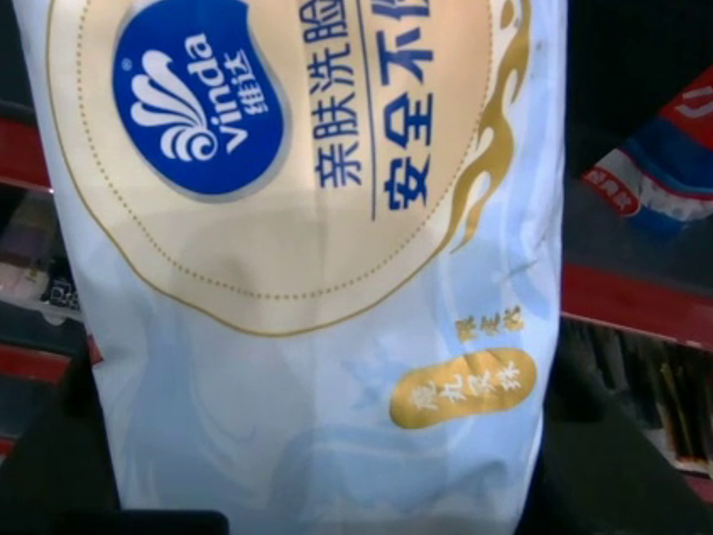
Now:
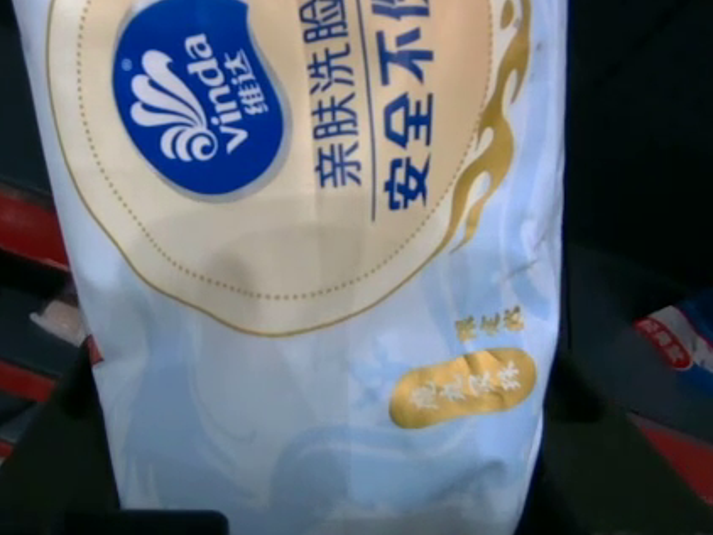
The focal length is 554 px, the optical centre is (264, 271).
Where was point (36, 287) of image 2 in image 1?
out of view
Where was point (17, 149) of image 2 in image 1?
out of view
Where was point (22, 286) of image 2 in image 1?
out of view
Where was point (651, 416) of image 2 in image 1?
[607, 262]
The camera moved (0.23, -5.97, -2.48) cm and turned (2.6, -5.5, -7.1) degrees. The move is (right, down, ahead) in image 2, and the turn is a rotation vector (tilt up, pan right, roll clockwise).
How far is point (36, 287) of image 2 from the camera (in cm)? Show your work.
Match in image 1: out of view, so can't triangulate
Depth: about 74.3 cm
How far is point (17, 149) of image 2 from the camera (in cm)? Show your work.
Match in image 1: out of view, so can't triangulate
Depth: about 36.4 cm
